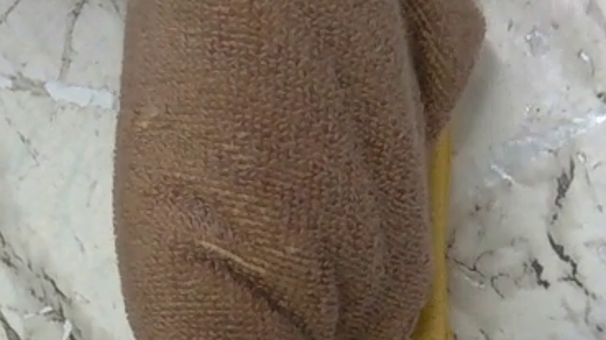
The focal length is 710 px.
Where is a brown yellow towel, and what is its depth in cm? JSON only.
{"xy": [307, 23], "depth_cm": 11.4}
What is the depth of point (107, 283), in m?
0.21
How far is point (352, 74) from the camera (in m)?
0.12
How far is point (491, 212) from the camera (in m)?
0.17
